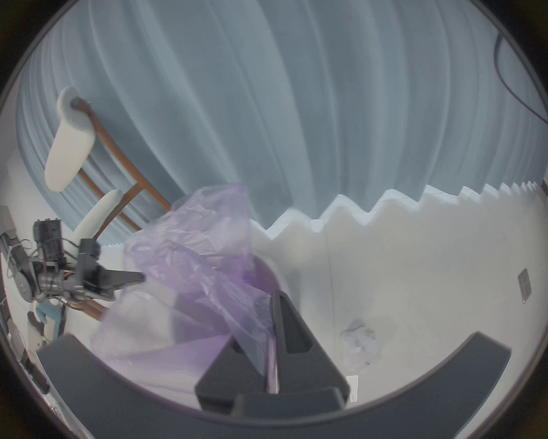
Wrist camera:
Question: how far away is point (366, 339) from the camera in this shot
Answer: roughly 217 millimeters

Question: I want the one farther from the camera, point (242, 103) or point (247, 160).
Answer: point (247, 160)

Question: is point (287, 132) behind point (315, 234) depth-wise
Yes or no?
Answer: no

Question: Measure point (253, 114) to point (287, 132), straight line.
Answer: roughly 97 millimeters

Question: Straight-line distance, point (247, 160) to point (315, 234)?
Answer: roughly 326 millimeters

